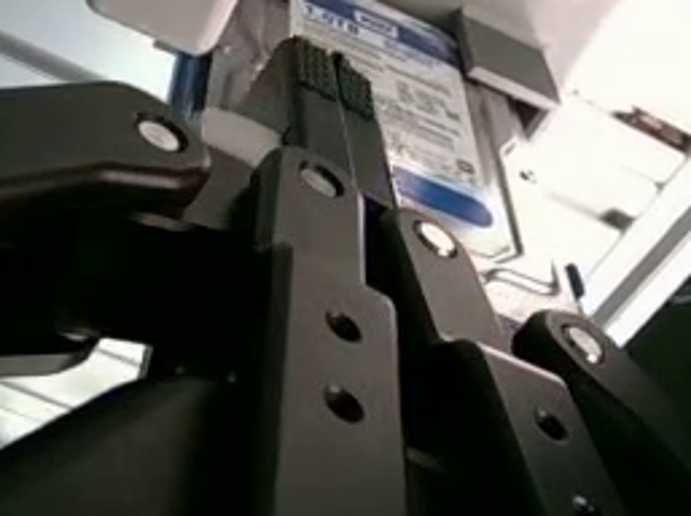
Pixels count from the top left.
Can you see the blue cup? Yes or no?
No.
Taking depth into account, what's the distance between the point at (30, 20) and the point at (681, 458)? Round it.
Approximately 31cm.
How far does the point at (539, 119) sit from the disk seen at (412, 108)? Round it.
Approximately 6cm.
